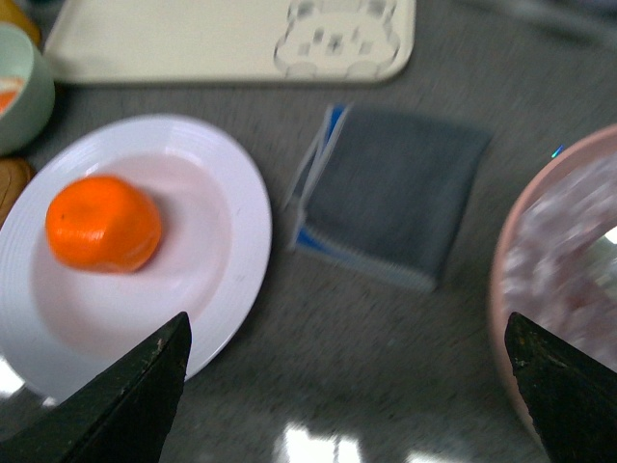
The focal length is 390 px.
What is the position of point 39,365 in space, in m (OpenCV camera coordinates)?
(-0.188, 0.090, 0.265)

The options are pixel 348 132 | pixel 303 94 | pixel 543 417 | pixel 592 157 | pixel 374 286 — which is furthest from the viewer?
pixel 303 94

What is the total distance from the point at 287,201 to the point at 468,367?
179 mm

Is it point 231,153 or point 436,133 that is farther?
point 231,153

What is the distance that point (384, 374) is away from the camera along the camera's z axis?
25.8cm

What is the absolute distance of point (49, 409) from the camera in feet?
0.923

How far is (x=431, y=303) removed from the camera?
0.884 ft

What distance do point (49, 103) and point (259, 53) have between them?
8.23 inches

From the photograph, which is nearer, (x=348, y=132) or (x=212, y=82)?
(x=348, y=132)

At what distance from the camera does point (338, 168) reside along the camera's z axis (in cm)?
29.6

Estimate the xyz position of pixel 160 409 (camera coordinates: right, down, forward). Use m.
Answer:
(-0.031, 0.037, 0.081)

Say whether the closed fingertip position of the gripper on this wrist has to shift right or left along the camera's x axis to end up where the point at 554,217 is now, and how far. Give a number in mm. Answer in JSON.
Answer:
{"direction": "right", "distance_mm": 123}

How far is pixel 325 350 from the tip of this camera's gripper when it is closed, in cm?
17.9

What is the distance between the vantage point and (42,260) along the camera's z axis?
0.304m

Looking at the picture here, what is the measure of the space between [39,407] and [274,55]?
1.170ft

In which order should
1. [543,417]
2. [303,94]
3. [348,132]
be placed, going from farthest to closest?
[303,94] → [348,132] → [543,417]

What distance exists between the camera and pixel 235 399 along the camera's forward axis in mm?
267

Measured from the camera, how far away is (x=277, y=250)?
0.301 metres

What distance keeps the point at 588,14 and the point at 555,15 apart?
24 mm

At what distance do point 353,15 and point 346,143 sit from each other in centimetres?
15.9

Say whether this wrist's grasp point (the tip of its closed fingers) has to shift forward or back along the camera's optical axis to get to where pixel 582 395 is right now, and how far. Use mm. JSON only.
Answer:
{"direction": "back", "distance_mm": 23}

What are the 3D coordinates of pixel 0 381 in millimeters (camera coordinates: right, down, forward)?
(-240, 113, 296)

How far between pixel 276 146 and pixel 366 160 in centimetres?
8.7

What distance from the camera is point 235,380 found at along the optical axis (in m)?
0.271

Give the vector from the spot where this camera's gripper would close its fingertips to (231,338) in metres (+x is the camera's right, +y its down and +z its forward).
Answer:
(-0.059, 0.046, 0.156)

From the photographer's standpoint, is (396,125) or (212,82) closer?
(396,125)

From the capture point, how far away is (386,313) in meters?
0.272
